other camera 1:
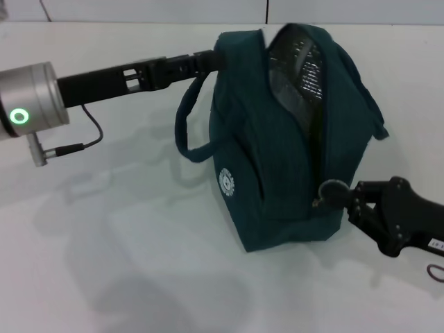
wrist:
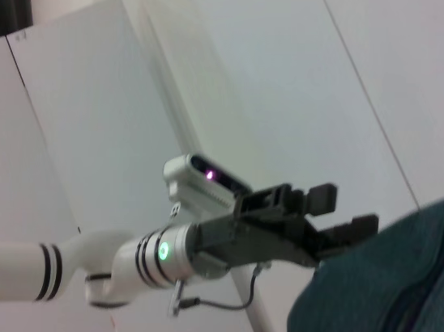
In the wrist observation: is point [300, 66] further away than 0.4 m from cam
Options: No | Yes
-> Yes
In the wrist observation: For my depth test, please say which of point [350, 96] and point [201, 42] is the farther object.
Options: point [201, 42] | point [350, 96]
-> point [201, 42]
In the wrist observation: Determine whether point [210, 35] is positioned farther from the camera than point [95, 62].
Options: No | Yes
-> No
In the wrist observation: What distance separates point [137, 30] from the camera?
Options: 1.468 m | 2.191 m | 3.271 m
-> 1.468 m
